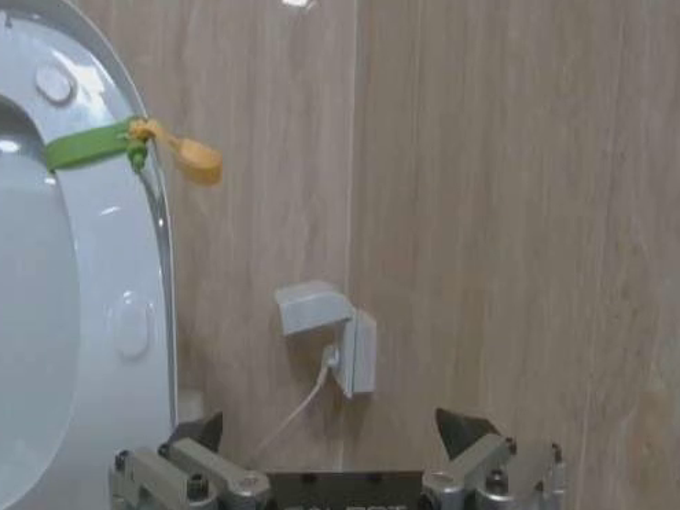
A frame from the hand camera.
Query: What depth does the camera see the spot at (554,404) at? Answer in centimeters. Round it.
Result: 37
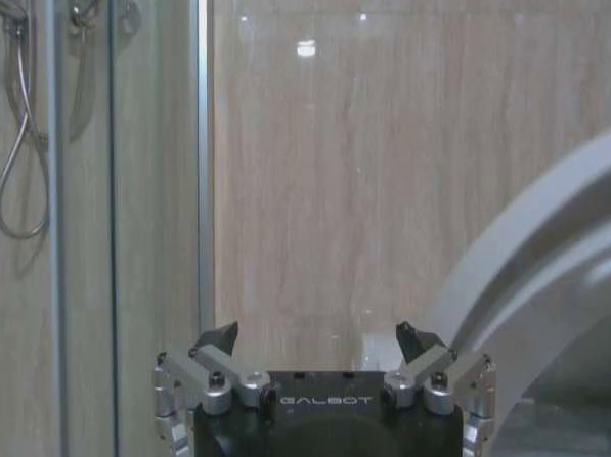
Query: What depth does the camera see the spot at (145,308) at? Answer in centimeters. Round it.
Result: 56
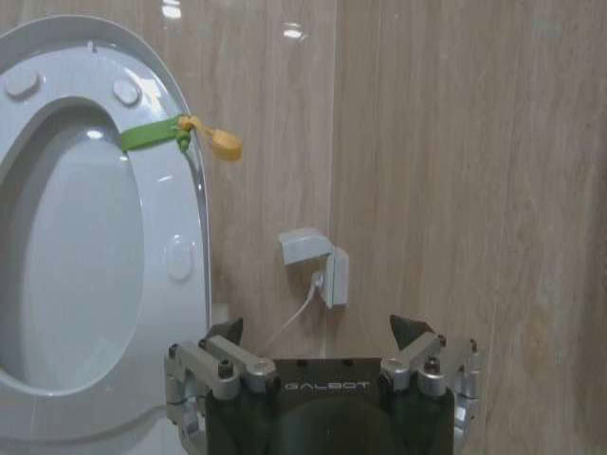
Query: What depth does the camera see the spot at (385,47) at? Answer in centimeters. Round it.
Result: 58
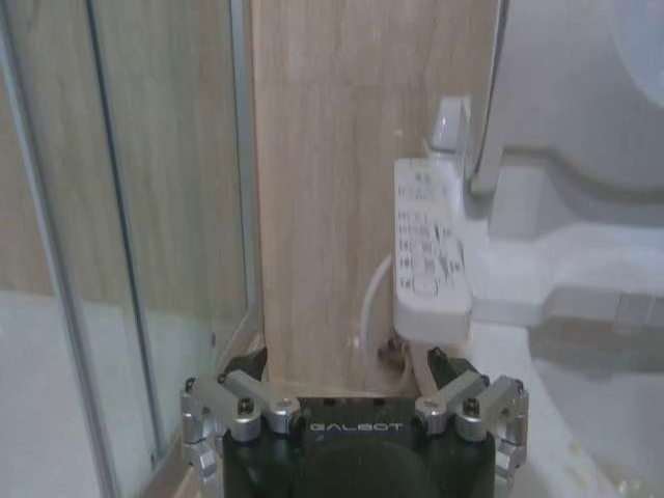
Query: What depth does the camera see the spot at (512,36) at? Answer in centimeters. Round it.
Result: 32
